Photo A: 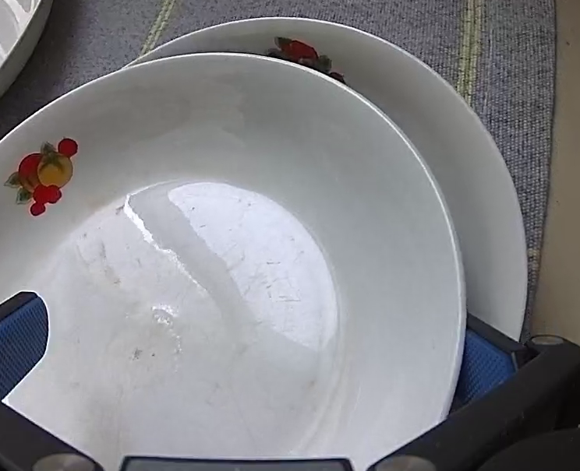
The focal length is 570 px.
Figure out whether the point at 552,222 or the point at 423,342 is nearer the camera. It's the point at 423,342.
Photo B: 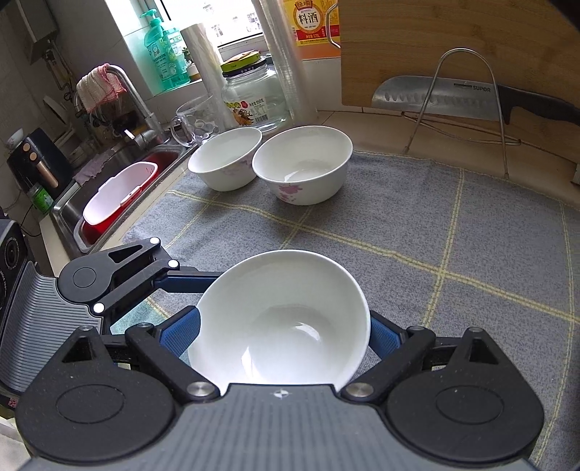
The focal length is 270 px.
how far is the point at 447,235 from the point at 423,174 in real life I'd say 93 millimetres.
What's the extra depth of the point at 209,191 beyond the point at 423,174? The gap is 107 millimetres.
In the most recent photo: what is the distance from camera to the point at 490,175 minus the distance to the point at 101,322 119 millimetres farther.
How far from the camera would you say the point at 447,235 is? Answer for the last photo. It's roughly 223 millimetres from the lens.
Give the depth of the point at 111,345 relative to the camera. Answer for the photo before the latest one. Approximately 163 millimetres.
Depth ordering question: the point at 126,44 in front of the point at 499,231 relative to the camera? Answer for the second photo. Nope
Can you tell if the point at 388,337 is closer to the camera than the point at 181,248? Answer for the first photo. Yep
